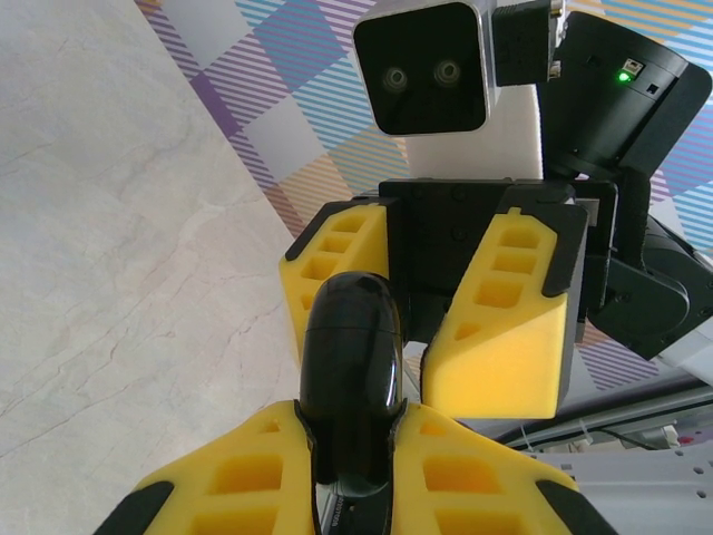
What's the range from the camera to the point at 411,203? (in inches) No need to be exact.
7 inches.

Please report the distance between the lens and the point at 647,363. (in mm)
About 643 millimeters.

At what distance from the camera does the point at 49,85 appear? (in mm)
342 millimeters, roughly.

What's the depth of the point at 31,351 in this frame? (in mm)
Roughly 255 millimeters.

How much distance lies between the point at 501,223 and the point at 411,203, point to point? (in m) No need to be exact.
Around 0.05 meters.

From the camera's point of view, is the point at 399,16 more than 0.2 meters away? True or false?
False

